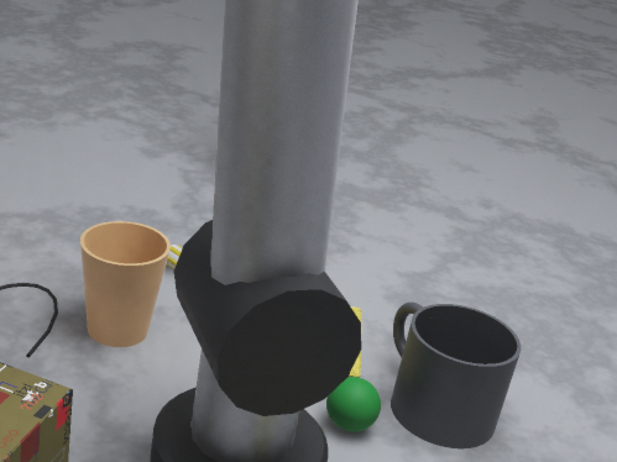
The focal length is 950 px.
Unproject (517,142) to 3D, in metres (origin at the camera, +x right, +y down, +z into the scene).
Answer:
(0.305, -0.130, 1.424)

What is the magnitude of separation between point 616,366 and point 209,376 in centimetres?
45.6

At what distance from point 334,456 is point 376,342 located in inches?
6.75

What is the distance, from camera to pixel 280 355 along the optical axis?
588 millimetres

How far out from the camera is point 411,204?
116.8cm

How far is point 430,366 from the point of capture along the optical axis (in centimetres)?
74.3

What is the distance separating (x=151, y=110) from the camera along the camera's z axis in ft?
4.283

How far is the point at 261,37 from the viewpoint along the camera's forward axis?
509 mm

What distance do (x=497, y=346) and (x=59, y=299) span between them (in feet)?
1.271

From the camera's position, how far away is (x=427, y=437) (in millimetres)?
766

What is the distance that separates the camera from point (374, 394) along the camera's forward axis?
74.7 cm

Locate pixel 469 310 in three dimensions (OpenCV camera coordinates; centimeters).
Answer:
(13.3, 6.6, 80.4)

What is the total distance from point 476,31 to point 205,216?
1.114 metres

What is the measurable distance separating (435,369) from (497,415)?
74mm

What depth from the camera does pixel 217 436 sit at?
0.643m

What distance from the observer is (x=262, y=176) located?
0.546 metres

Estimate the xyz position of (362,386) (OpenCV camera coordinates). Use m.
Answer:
(0.042, 0.121, 0.746)
